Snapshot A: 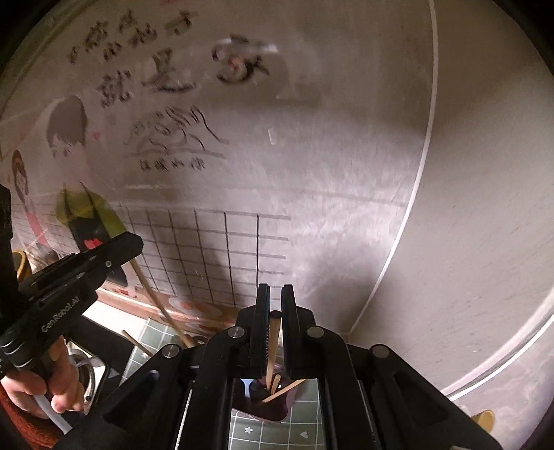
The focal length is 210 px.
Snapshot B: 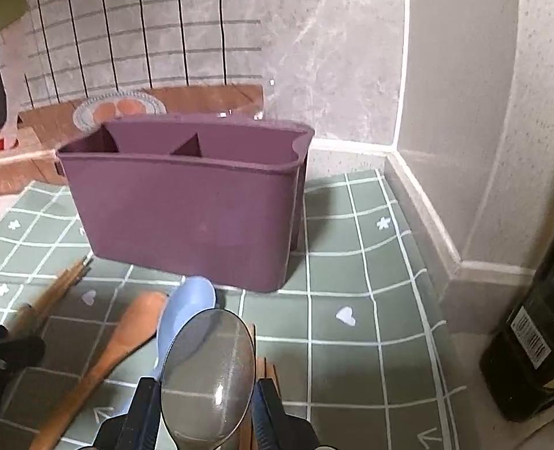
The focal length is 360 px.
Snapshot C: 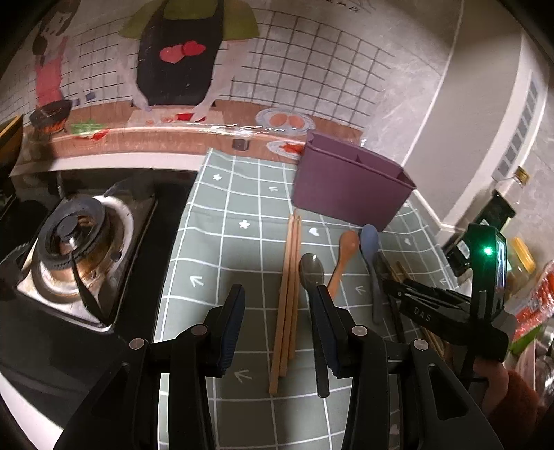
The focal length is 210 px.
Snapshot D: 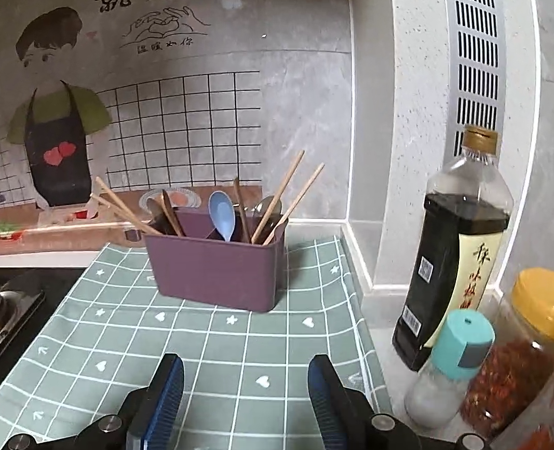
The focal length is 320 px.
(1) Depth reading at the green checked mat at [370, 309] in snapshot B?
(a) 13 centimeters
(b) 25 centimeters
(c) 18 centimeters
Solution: b
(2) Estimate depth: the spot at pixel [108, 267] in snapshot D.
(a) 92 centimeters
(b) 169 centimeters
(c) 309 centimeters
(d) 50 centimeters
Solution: d
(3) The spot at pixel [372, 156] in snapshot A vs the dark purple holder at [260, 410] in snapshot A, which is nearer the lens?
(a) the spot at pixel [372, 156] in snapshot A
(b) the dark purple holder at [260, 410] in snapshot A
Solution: a
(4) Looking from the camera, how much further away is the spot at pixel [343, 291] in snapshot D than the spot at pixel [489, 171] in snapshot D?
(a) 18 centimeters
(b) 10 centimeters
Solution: a
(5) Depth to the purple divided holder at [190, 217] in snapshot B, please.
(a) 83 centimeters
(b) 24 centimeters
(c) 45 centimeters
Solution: b
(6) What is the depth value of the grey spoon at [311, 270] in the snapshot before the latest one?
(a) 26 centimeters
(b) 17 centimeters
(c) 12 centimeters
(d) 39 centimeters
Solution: a
